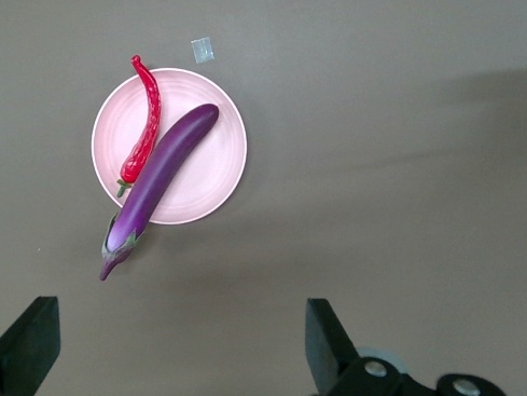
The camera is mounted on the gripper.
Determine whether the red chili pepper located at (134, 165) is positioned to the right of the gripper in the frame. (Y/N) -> N
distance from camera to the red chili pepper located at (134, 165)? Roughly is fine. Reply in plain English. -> Estimated at 530 mm.
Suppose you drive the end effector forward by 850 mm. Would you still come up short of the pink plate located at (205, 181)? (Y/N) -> N
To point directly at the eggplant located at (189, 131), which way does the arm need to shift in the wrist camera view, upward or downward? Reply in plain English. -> Head up to aim at the eggplant located at (189, 131).
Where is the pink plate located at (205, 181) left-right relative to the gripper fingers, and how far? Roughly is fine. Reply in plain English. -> 3 mm right or so.
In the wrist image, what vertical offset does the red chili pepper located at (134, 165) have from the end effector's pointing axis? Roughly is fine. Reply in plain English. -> 9 mm up in the tool frame.
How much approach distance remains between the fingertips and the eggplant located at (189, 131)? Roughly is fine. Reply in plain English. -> Something like 353 mm.
